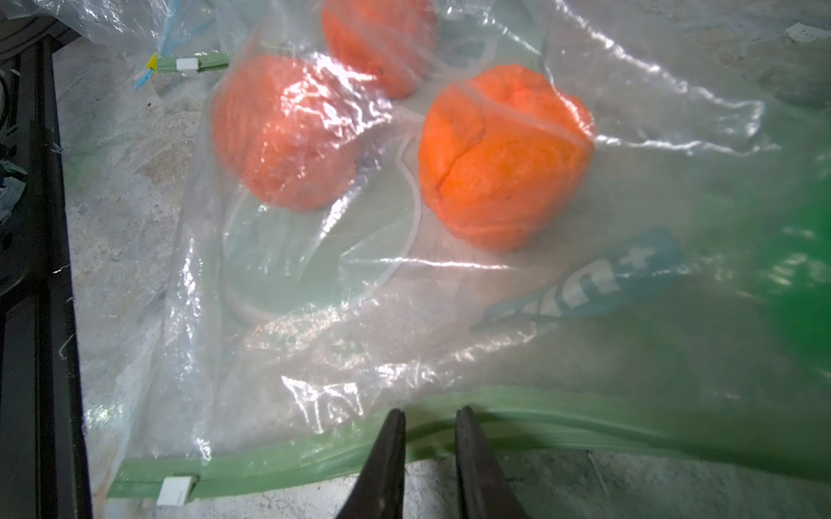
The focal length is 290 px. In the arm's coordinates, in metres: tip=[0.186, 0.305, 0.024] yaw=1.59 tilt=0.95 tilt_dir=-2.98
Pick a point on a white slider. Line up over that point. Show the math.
White slider: pixel (175, 490)
Going straight down, the gripper lands at: (425, 423)
Offset right in the image ≈ -0.103 m
Offset up in the image ≈ -0.024 m
Image right, in the arm's axes = (cos(yaw), sin(yaw)) = (cos(1.59), sin(1.59)) = (-0.019, 1.000)
Image up, in the arm's axes = (-sin(yaw), cos(yaw)) = (-1.000, -0.019)
Move = offset right · image right + offset up · image up = -0.103 · (-0.019, 1.000) + (-0.024) · (-1.000, -0.019) = (0.026, -0.103) m
Goal = tip + move = (0.186, 0.305) + (0.026, -0.103) = (0.212, 0.202) m
Length of the move = √(0.026² + (-0.103)²) = 0.106 m
Lined up before the move (within 0.02 m)? 0.106 ≥ 0.02, so no
